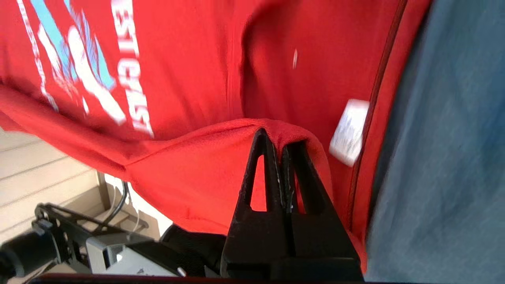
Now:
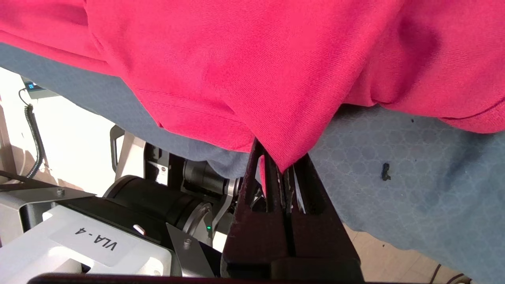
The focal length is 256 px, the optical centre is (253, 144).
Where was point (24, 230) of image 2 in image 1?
[106, 266]
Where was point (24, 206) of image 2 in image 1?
[105, 248]
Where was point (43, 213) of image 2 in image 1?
[117, 255]
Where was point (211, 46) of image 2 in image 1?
[187, 174]
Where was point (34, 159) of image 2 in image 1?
[121, 194]
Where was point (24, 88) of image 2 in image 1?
hidden
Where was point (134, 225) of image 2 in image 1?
[178, 268]
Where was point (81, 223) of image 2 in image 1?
[142, 264]
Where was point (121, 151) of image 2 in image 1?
hidden
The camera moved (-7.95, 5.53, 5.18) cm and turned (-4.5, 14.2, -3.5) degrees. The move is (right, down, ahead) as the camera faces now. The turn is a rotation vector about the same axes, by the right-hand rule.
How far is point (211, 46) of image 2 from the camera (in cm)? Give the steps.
In image 1: (187, 174)
Lens distortion: small
Without the rotation = (187, 174) rotated by (4.5, -14.2, 3.5) degrees = (112, 149)
Shift in y = 149 - 46 = 103 px
Pixels from centre = 149 - 144 = 5 px
Depth = (focal length * move down - pixels from centre * move ahead) / shift = (256 * 5.53 - 5 * 5.18) / 103 = (1415.68 - 25.9) / 103 = 1389.78 / 103 = 13.5 cm
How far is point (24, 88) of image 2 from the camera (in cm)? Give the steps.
In image 1: hidden, so can't triangulate
Depth: about 110.4 cm
